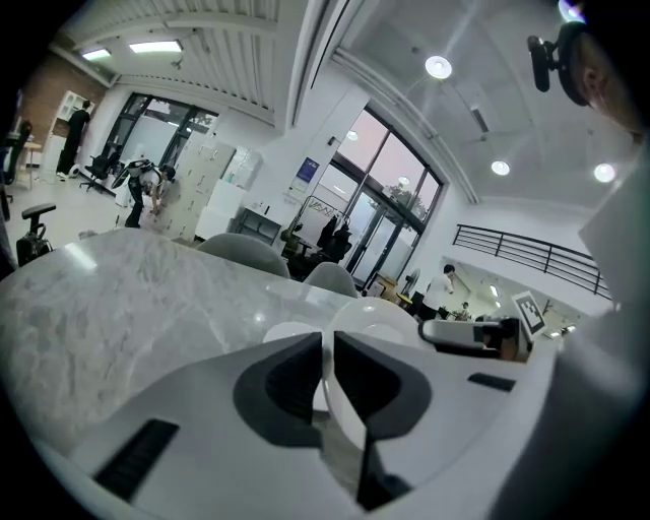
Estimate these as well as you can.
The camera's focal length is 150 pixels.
What depth does the camera see pixel (443,232) at?
(a) 8.8m
(b) 18.2m
(c) 2.0m
(d) 4.2m
-> d
Pixel (408,205) is how far from the camera?
(a) 4.0m
(b) 2.7m
-> a
For this image, determine the depth of pixel (241,129).
(a) 2.2m
(b) 3.0m
(c) 4.2m
-> a
Work out whether pixel (403,145) or pixel (265,128) is the more distant one.
(a) pixel (403,145)
(b) pixel (265,128)
-> a
